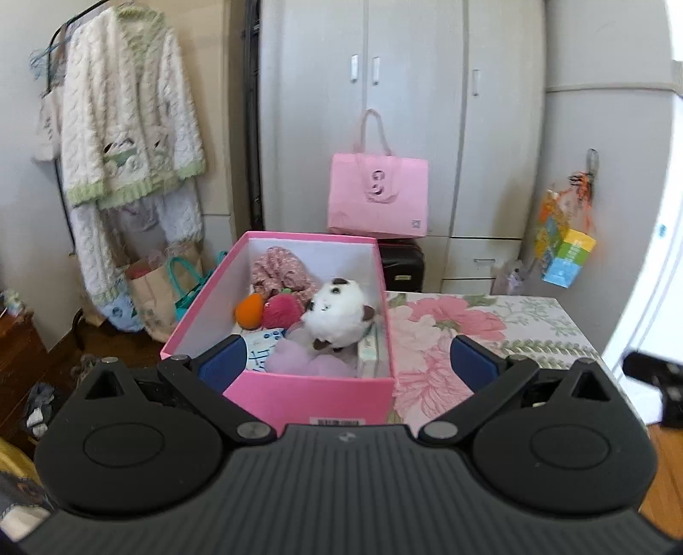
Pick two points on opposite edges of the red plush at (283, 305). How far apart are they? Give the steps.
Actual size: about 4.7 cm
Opposite edges: (282, 327), (284, 292)
Size in pixels = sqrt((284 - 282)^2 + (327 - 292)^2) = 35 px
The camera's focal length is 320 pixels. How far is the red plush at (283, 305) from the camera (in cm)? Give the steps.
Depth = focal length * actual size / size in pixels = 320 * 4.7 / 35 = 43.0 cm
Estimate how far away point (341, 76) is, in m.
0.911
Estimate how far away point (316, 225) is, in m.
1.144
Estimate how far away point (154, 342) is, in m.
1.257
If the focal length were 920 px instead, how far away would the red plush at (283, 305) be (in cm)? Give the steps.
Depth = focal length * actual size / size in pixels = 920 * 4.7 / 35 = 123.5 cm
